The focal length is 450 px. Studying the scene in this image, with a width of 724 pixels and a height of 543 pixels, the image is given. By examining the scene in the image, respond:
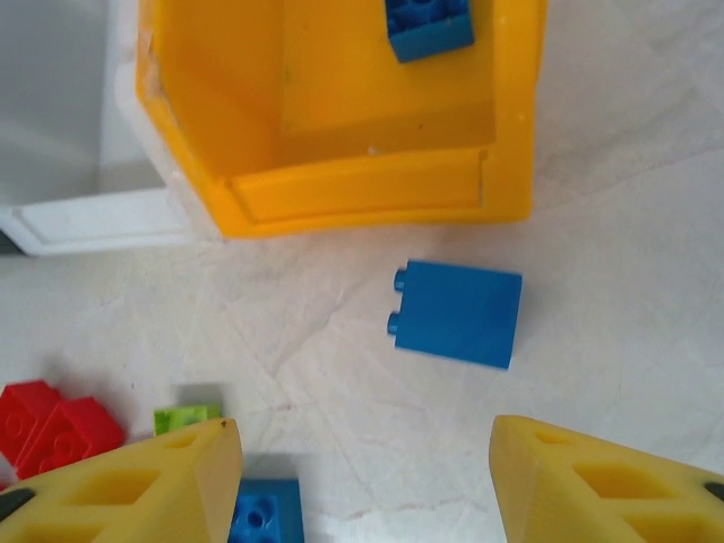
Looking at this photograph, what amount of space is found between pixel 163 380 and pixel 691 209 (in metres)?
0.243

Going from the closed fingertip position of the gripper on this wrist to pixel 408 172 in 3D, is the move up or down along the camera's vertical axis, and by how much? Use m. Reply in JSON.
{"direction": "up", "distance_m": 0.069}

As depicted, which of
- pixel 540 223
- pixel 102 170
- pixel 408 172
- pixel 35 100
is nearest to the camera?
pixel 408 172

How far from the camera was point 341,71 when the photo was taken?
20.3 centimetres

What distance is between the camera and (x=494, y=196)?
0.474ft

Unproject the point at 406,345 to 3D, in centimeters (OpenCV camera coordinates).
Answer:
(1.7, 2.5, 15.4)

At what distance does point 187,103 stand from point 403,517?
17.8 cm

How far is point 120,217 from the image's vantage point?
0.194 m

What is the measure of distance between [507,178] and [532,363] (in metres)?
0.073

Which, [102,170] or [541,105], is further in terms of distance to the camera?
[102,170]

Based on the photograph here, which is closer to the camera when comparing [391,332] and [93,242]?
[391,332]

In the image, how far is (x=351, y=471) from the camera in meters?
0.190

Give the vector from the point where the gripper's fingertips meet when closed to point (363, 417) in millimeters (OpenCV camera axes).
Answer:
(1, 27, 97)

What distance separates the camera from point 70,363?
9.97 inches

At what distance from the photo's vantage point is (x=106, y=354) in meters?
0.244

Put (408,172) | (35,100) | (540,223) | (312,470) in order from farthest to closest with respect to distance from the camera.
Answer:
(35,100), (312,470), (540,223), (408,172)

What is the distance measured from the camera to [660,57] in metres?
0.162

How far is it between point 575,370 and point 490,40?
5.34 inches

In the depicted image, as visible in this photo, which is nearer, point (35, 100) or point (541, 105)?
point (541, 105)

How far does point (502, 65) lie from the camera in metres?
0.117

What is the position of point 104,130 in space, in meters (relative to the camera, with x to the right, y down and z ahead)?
(-0.144, -0.081, 0.251)

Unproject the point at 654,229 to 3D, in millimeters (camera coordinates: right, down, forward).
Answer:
(107, -16, 158)

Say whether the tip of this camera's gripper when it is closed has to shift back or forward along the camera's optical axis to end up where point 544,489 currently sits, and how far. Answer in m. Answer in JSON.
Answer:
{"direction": "back", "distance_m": 0.025}

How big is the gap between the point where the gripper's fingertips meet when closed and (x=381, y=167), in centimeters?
9.1

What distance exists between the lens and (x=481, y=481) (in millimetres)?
172

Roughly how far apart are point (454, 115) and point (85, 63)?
8.14 inches
